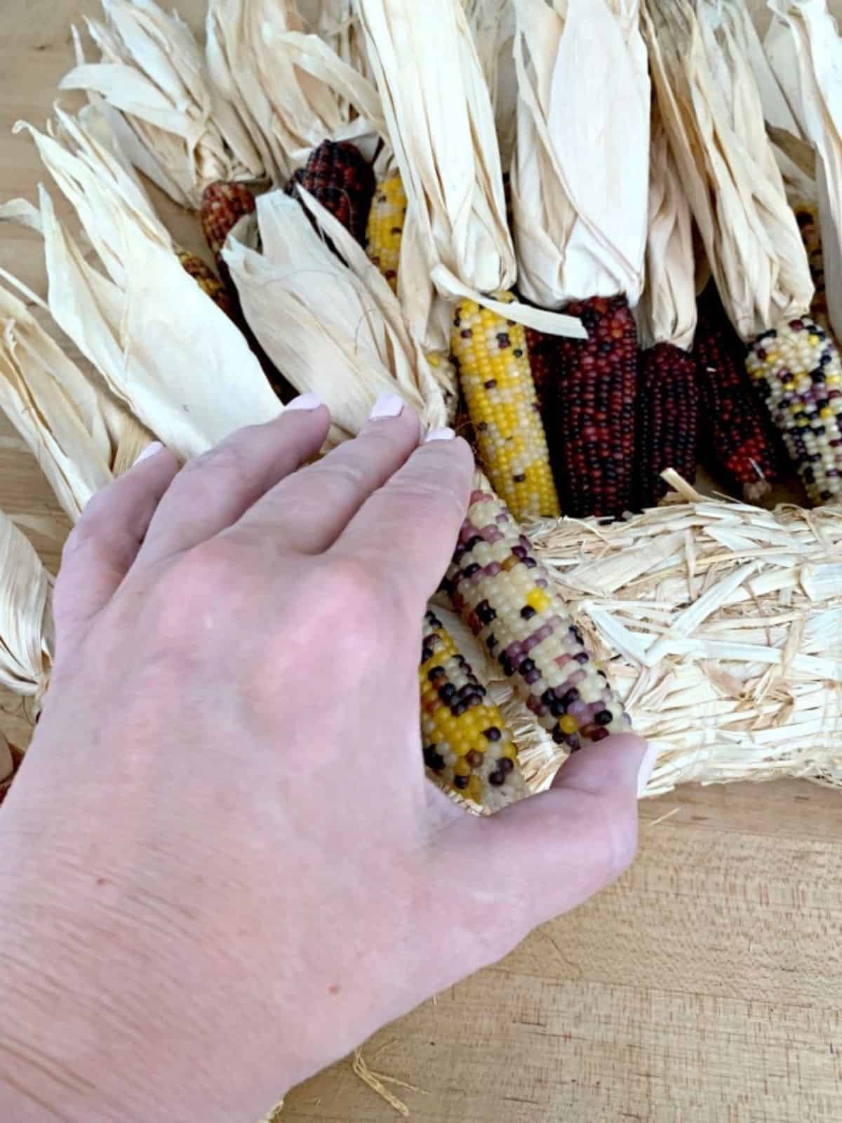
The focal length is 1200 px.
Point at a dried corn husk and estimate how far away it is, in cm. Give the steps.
Position in the image: (329, 317)
Opposite edges: (248, 220), (432, 424)
Apparent span = √((432 - 248)² + (424 - 220)²) = 275 px
Real span ≈ 8.7 cm
Depth = focal length × real span / apparent span = 1200 × 8.7 / 275 = 38.0 cm
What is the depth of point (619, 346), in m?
0.399
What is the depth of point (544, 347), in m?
0.419
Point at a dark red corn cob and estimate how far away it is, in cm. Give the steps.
Position in the image: (593, 410)
Opposite edges: (591, 514), (598, 297)
Apparent span = √((598 - 591)² + (514 - 297)²) = 217 px
Real span ≈ 7.2 cm
Depth = focal length × real span / apparent span = 1200 × 7.2 / 217 = 39.8 cm
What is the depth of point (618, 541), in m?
0.361
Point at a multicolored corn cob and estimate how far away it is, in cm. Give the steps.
Position in the image: (528, 626)
Opposite edges: (474, 482), (593, 740)
Apparent span = √((593 - 474)² + (740 - 482)²) = 284 px
Real span ≈ 7.9 cm
Depth = focal length × real span / apparent span = 1200 × 7.9 / 284 = 33.4 cm
